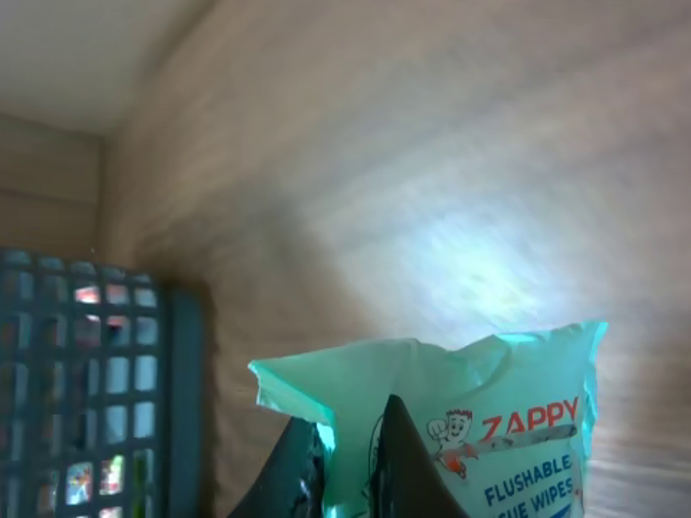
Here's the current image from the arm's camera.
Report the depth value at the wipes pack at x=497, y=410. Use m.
About 0.113 m.
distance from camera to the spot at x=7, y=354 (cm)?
About 30.9 cm.
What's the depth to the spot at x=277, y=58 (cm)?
About 37.2 cm.
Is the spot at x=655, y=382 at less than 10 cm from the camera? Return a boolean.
False
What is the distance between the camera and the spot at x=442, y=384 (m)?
About 0.112 m.
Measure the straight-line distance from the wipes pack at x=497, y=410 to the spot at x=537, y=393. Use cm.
About 1.5 cm.
